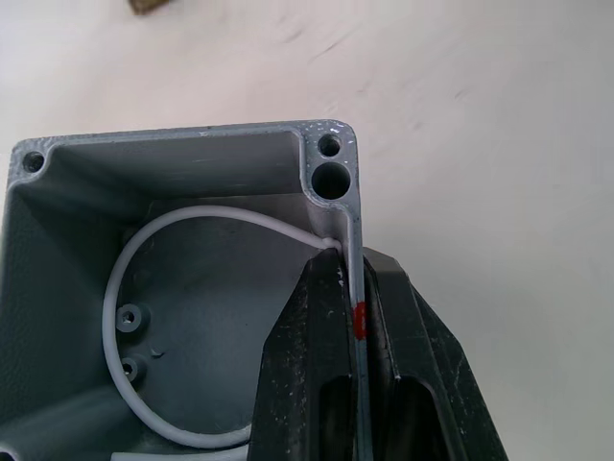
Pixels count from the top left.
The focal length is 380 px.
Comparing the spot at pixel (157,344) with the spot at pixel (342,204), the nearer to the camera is the spot at pixel (342,204).
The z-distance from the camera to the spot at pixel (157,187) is 0.103 meters.
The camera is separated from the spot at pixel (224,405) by 0.099 meters.
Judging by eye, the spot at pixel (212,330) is 0.103 meters from the camera.
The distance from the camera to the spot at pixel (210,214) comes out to 0.104 meters.
